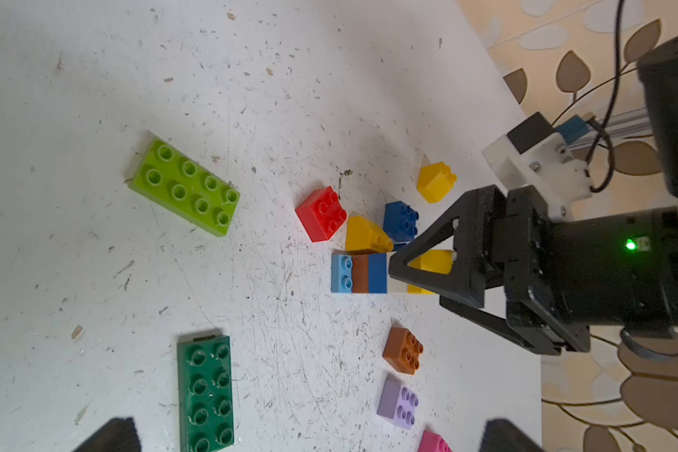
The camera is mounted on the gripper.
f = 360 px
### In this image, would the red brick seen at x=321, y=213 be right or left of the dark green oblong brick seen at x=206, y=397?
right

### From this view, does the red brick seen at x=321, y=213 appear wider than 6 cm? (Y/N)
N.

